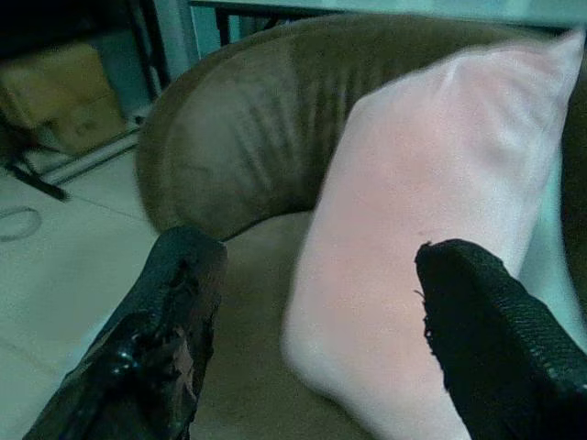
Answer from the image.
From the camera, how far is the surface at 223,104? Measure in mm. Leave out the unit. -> 652
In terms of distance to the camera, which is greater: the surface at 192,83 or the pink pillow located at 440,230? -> surface at 192,83
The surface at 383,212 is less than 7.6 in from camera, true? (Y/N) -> N
